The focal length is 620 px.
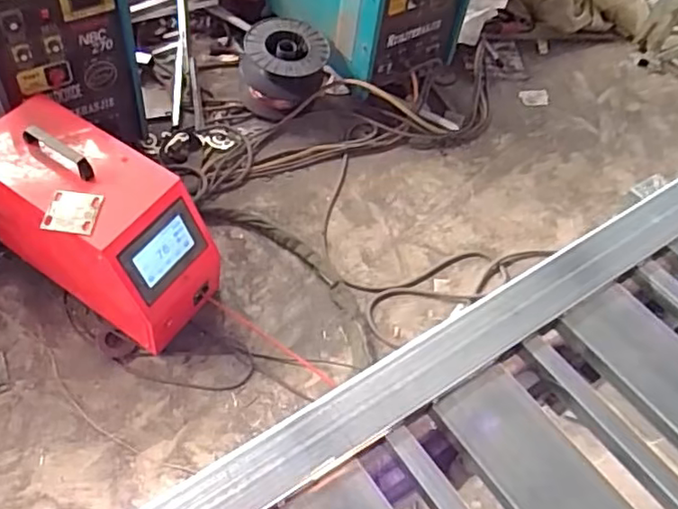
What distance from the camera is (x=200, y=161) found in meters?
1.842

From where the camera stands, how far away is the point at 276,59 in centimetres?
185.0

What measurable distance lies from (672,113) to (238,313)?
158.9 centimetres

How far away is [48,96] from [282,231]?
711 millimetres

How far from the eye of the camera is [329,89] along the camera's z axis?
2.041 meters

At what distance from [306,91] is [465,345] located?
1.487 meters

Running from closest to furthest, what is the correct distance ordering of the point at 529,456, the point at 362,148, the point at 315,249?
the point at 529,456
the point at 315,249
the point at 362,148

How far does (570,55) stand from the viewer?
2.309 meters

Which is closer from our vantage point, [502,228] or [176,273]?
[176,273]

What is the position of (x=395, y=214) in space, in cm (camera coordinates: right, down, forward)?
(15.4, -11.6, 183.8)

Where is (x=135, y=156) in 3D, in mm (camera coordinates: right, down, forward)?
(-469, -226, 1364)

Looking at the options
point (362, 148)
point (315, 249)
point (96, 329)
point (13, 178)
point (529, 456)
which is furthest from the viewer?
point (362, 148)

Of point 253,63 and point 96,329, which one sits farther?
point 253,63

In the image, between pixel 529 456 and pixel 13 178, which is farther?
pixel 13 178

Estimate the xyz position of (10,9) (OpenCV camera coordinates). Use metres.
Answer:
(-0.739, -0.552, 1.291)

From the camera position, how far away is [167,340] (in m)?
1.440

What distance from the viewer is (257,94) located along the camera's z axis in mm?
2024

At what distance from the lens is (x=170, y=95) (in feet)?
6.694

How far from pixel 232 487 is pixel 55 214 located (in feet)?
3.100

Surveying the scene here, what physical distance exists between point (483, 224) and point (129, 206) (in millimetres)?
1007

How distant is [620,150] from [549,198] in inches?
13.16

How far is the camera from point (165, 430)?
1.359 m

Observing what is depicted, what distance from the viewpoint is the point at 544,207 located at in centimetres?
186.6
